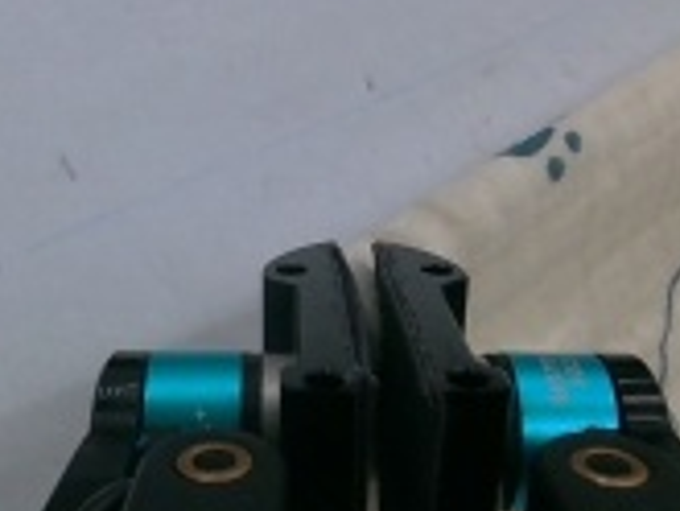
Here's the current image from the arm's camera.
what depth is the spot at 529,80 at
Measure in cm. 20.1
what depth is the spot at 47,203 at
Measure in cm. 14.8
what depth is the spot at 587,389 at
Measure in cm. 8.2
what depth is the spot at 311,331 at
Measure in cm. 8.9
